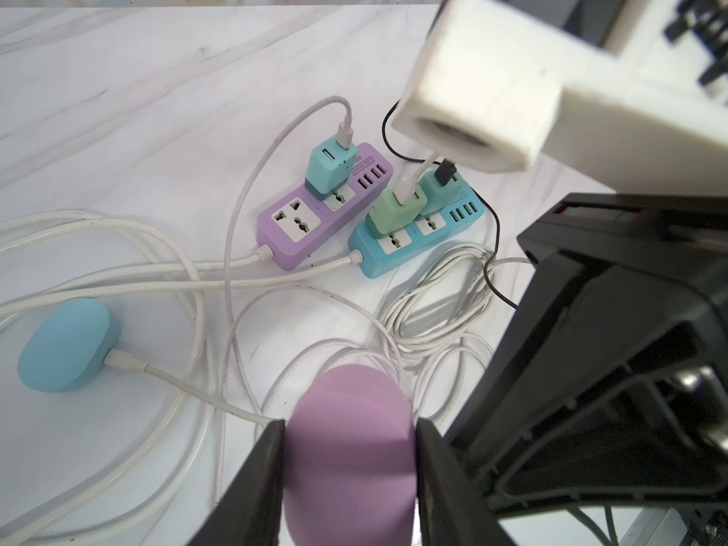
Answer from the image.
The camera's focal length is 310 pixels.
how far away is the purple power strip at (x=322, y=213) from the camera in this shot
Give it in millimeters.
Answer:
287 mm
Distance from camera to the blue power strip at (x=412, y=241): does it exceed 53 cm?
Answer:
No
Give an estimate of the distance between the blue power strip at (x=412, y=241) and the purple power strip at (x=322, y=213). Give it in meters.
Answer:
0.092 m
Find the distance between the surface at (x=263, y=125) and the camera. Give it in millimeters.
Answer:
343 mm
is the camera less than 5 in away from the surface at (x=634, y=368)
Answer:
Yes
